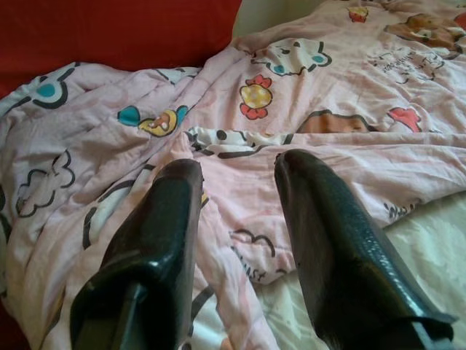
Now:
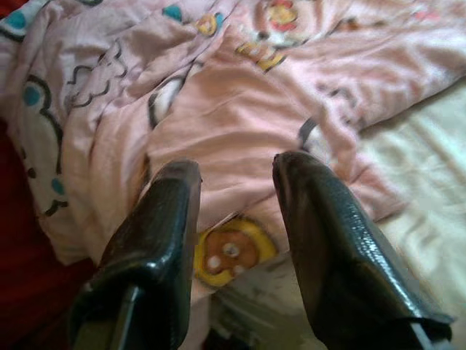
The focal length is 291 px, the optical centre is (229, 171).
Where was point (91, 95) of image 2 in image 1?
[35, 206]
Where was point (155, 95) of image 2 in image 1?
[94, 209]
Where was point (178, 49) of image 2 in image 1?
[129, 154]
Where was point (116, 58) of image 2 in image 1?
[65, 168]
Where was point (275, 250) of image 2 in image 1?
out of view
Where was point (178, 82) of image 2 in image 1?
[122, 190]
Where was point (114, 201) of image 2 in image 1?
[35, 324]
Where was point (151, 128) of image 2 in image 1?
[84, 248]
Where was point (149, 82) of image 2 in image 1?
[96, 189]
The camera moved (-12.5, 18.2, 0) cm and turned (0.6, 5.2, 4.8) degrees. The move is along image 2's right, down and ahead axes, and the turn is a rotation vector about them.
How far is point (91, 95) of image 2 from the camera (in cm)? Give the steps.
Same point in image 1: (35, 206)
Lens distortion: small
With the camera's turn undone = (35, 206) rotated by (-0.6, -5.2, -4.8) degrees = (-2, 230)
Disparity in y = 230 - 95 = 135 px
Pixels from centre = 230 - 171 = 59 px
Depth = (focal length × move down - pixels from centre × move ahead) / disparity = (291 × 18.2 - 59 × 0) / 135 = (5296.2 - 0) / 135 = 5296.2 / 135 = 39.2 cm
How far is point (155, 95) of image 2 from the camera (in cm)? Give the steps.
Same point in image 1: (94, 209)
Lens distortion: small
With the camera's turn undone = (94, 209) rotated by (-0.6, -5.2, -4.8) degrees = (64, 227)
Disparity in y = 227 - 95 = 132 px
Pixels from centre = 227 - 171 = 56 px
Depth = (focal length × move down - pixels from centre × move ahead) / disparity = (291 × 18.2 - 56 × 0) / 132 = (5296.2 - 0) / 132 = 5296.2 / 132 = 40.1 cm
